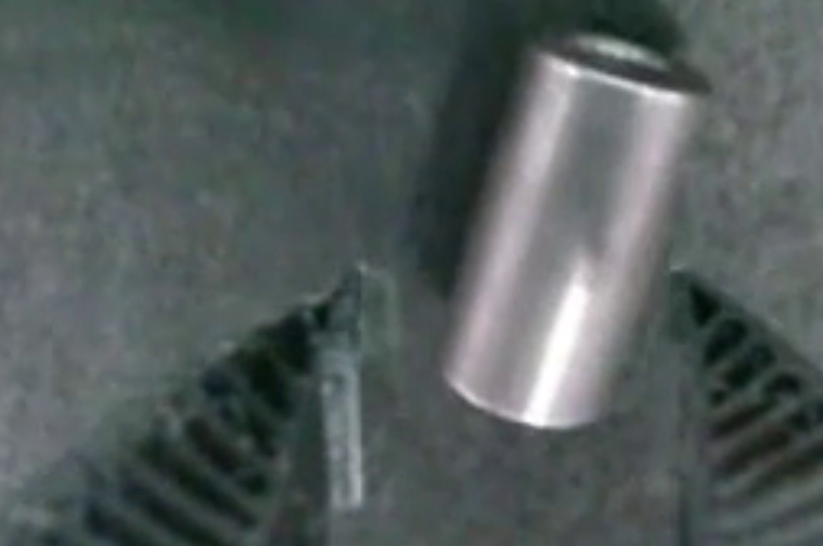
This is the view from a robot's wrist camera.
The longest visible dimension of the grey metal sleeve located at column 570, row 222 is 4 cm.
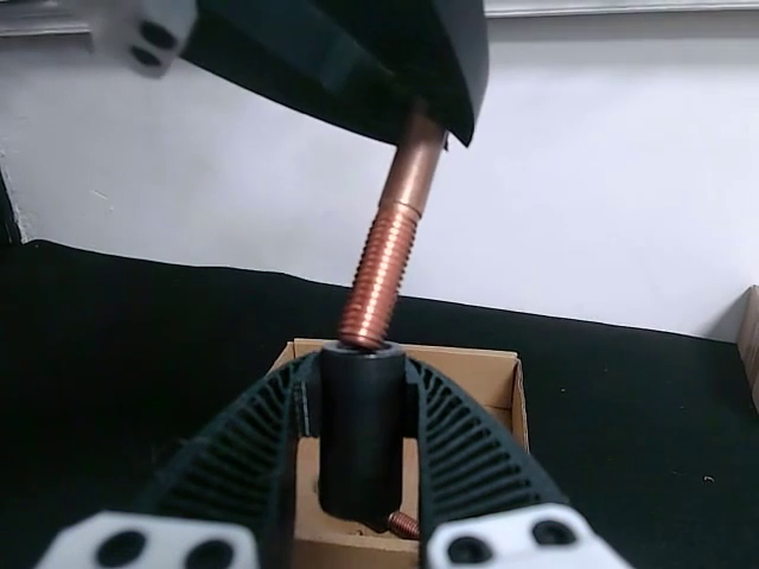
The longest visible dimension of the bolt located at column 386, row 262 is 6 cm.
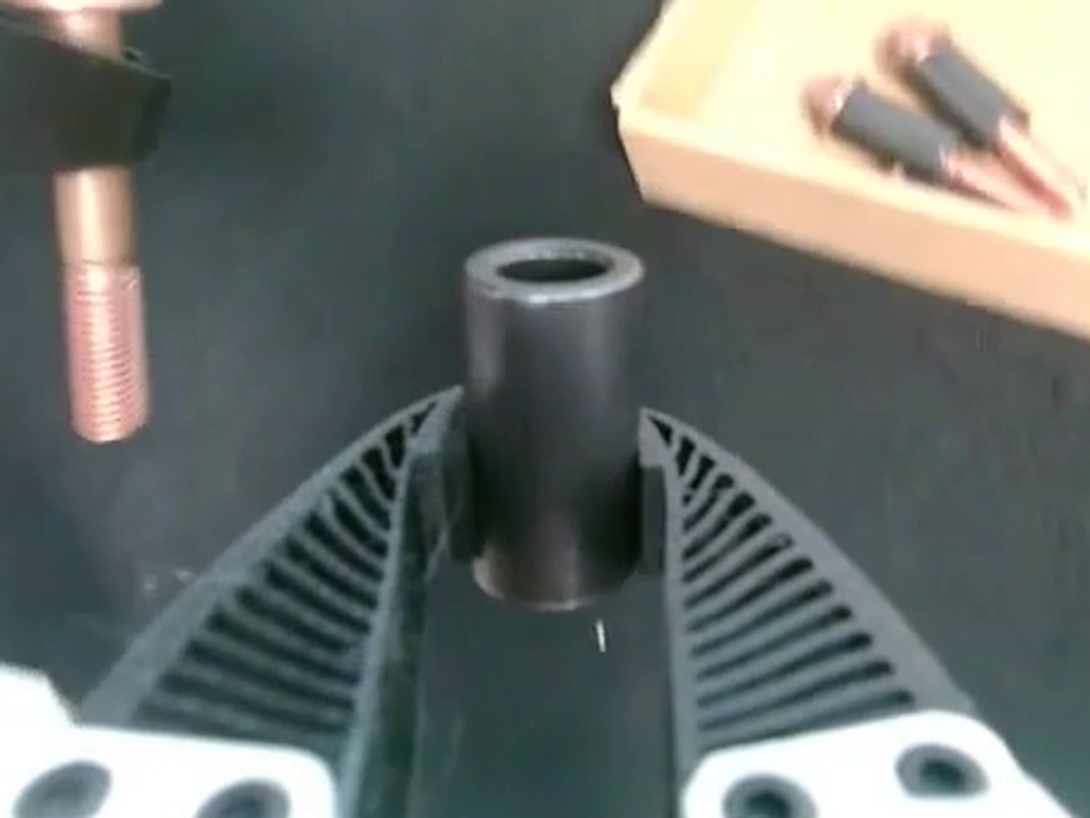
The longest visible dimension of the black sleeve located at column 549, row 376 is 4 cm.
